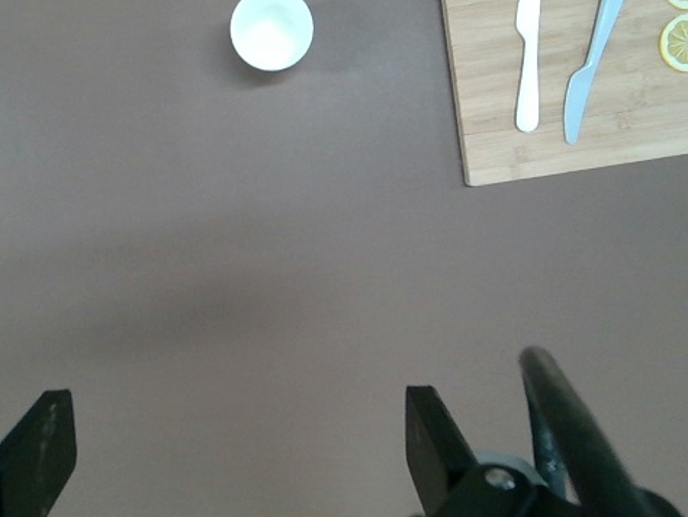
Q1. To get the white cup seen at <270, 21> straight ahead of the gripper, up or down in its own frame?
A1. Up.

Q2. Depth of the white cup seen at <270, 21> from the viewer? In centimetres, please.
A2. 54.9 cm.

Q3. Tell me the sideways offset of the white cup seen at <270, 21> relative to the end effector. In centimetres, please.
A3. 0.9 cm right.

